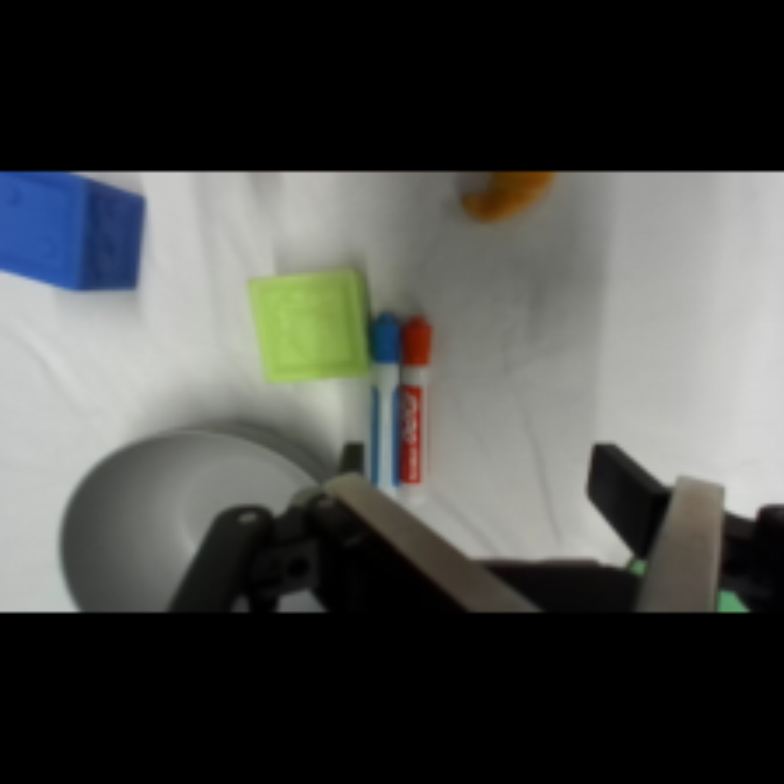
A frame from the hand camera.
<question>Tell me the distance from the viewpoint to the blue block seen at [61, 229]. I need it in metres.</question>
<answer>0.211m</answer>
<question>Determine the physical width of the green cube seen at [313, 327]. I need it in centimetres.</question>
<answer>5.4cm</answer>
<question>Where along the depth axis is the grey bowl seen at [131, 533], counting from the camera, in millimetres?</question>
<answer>277mm</answer>
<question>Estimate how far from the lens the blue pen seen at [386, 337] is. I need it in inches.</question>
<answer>9.8in</answer>
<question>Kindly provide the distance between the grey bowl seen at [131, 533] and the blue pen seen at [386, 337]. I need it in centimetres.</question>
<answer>21.1cm</answer>
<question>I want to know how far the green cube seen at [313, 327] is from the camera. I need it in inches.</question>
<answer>8.5in</answer>
